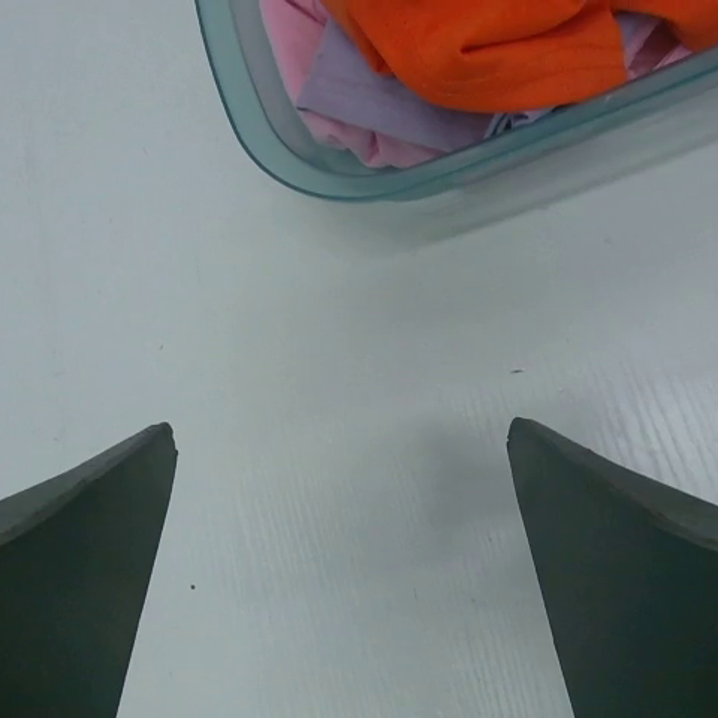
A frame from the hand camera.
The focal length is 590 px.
Which half, bottom or top, does the orange shirt at (494, 45) occupy after the frame is given a three-quarter turn anticlockwise?
bottom

Suppose a toy car drives from the orange shirt at (494, 45) straight to the photo's left side. Does it have to cross the middle of the photo?
yes

